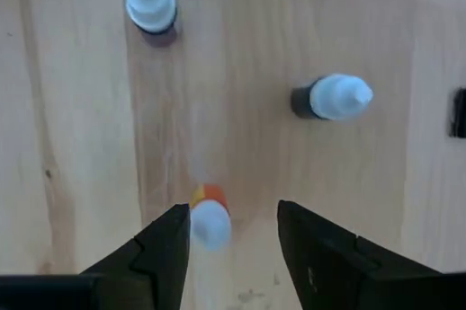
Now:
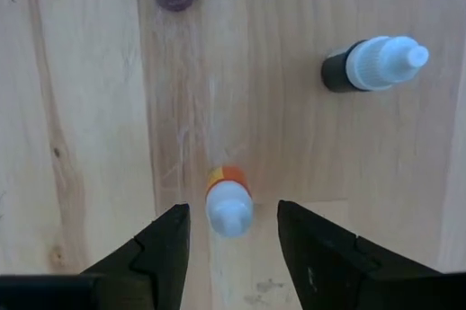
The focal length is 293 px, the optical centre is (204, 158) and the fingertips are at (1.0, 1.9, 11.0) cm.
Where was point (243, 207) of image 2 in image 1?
[222, 223]
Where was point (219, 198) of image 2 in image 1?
[202, 214]
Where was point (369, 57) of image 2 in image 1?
[327, 93]
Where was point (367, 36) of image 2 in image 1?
[328, 72]
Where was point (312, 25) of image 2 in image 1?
[282, 60]
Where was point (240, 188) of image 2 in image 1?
[219, 206]
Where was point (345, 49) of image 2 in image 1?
[309, 84]
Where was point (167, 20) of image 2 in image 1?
[153, 54]
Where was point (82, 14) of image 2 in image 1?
[75, 48]
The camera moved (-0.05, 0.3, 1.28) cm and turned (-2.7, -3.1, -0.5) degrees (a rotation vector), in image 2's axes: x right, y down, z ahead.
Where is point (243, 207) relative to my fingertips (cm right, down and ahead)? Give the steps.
In image 1: (222, 223)
Lens distortion: small
Without the rotation = (222, 223) rotated by (2.7, 3.1, 0.5) degrees = (237, 209)
Parallax in x = 237 - 243 = -6 px, too small to triangulate
Estimated depth ~ 10.0 cm
Right of the camera = (x - centre x) * depth / focal length = (243 - 204) * 10.0 / 293 = 1.3 cm
Down from the camera = (y - centre y) * depth / focal length = (207 - 158) * 10.0 / 293 = 1.7 cm
Offset = (right, down, depth) - fingertips = (1.3, 1.7, 10.0) - (1.0, 1.9, 11.0) = (0.3, -0.2, -1.0) cm
Between the fingers? yes
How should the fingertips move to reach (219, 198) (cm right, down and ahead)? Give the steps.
In image 1: (202, 214)
Lens distortion: small
Without the rotation = (202, 214) rotated by (2.7, 3.1, 0.5) degrees = (217, 200)
Parallax in x = 217 - 219 = -2 px, too small to triangulate
Estimated depth ~ 10.5 cm
Right of the camera = (x - centre x) * depth / focal length = (219 - 204) * 10.5 / 293 = 0.5 cm
Down from the camera = (y - centre y) * depth / focal length = (198 - 158) * 10.5 / 293 = 1.4 cm
Offset = (right, down, depth) - fingertips = (0.5, 1.4, 10.5) - (1.0, 1.9, 11.0) = (-0.5, -0.5, -0.5) cm
Between the fingers? yes
